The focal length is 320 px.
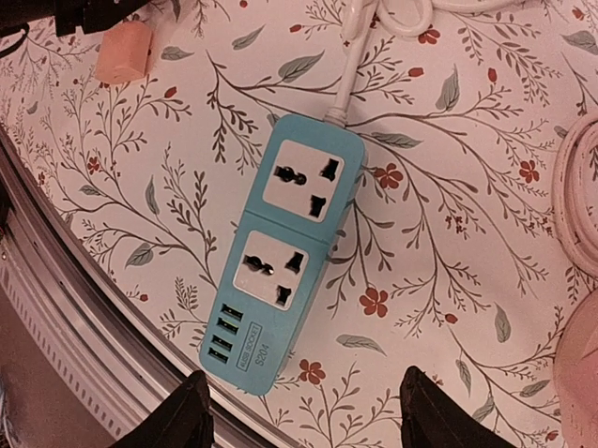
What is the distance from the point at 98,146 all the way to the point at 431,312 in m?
0.280

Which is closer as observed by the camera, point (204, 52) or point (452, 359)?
point (452, 359)

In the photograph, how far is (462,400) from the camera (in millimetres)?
170

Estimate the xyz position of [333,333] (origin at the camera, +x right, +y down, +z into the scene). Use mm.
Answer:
(21, 67, 188)

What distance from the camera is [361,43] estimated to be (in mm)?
174

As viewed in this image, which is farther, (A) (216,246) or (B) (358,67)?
(A) (216,246)

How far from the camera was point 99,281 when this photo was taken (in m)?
0.236

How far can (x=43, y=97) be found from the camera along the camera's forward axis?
0.253 m

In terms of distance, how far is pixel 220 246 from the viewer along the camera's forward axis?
0.204 metres

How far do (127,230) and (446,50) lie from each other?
0.257 metres

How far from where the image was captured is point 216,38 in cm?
19.8

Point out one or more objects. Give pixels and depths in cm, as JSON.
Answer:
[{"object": "turquoise power strip", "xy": [291, 253], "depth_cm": 16.0}]

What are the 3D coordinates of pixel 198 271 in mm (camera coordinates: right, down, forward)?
(-68, 32, 209)

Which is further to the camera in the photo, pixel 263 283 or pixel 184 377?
pixel 184 377

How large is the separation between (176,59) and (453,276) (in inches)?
9.49

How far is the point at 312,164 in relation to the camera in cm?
15.6

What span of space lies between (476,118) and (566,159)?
0.216 ft

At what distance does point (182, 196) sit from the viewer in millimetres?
209
